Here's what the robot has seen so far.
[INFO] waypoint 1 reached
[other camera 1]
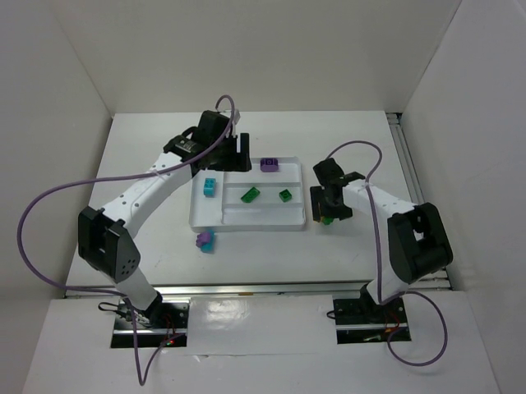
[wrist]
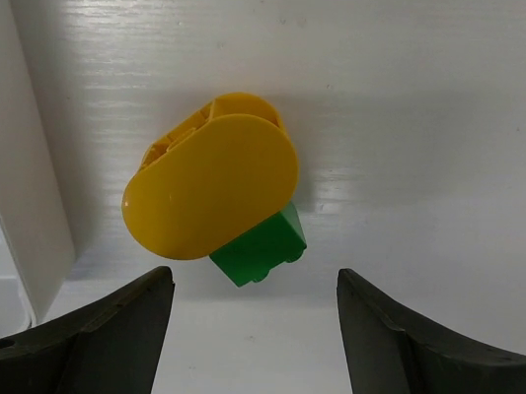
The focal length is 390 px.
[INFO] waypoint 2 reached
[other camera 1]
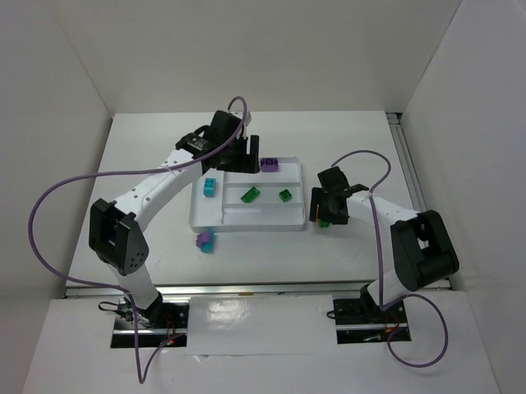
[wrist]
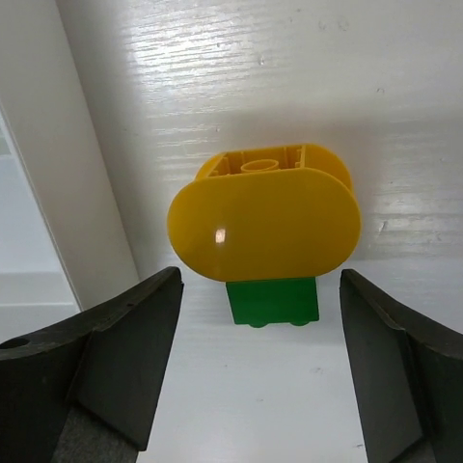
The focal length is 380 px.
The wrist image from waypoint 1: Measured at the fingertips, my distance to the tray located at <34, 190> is 0.084 metres.
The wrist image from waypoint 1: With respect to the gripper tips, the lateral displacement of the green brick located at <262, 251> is 0.004 metres right.
